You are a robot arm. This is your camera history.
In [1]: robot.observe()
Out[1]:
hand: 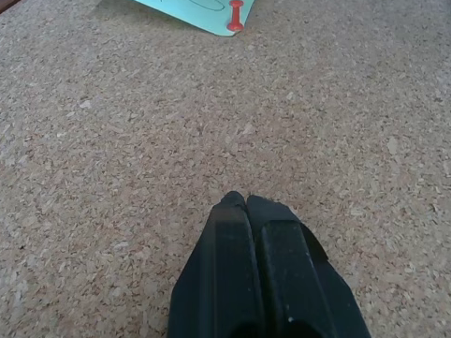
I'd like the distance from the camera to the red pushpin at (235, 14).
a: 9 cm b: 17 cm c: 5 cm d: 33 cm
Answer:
b
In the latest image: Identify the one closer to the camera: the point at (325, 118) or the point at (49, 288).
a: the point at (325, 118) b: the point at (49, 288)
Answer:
b
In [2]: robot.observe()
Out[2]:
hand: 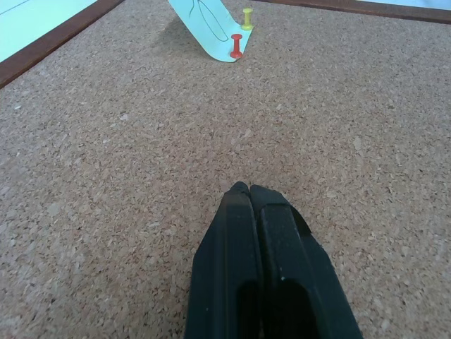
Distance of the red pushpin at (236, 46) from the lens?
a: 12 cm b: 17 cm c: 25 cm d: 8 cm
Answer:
b
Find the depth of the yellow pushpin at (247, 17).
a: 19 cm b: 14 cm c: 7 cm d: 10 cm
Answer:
a
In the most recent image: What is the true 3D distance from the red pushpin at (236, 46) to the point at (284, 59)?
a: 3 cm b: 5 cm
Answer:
a
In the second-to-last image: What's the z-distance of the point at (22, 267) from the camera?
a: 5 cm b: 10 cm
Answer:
b
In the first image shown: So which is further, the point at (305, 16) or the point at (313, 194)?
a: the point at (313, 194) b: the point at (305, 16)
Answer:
b
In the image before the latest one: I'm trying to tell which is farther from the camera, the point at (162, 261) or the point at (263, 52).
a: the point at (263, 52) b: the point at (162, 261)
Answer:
a
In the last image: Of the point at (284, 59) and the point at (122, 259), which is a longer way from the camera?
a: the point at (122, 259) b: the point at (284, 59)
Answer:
b
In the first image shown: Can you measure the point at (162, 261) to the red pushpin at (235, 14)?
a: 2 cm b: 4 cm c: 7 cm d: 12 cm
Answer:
d
